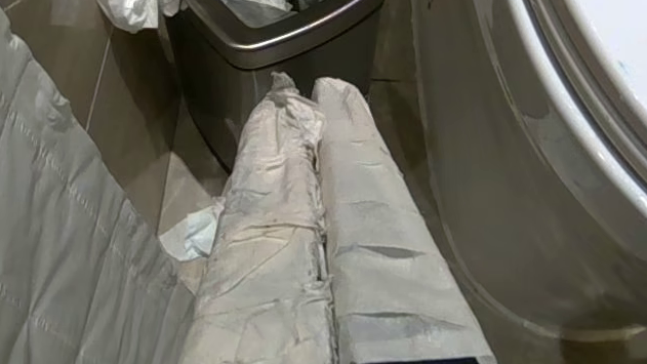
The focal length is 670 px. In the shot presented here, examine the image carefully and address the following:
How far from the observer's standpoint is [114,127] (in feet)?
1.99

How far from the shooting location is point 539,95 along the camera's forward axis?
41.5 centimetres

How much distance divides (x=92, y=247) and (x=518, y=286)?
0.54 metres

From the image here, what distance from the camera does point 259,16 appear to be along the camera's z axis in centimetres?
61.9

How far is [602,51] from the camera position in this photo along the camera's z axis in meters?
0.37

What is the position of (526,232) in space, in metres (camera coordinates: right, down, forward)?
(0.188, 0.046, 0.660)

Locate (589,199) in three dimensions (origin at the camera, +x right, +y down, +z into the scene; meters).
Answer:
(0.151, 0.009, 0.406)

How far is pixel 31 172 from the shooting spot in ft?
0.74

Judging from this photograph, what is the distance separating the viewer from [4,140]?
20.7cm

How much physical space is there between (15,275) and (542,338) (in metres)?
0.64

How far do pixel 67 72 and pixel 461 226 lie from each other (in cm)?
47.4

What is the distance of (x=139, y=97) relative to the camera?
2.266 ft

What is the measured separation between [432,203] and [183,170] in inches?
12.11

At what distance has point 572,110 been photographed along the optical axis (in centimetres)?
39.2

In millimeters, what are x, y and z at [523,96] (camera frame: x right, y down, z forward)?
(124, -54, 434)

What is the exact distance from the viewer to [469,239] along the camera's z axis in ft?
2.54

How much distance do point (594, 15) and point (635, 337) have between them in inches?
18.96
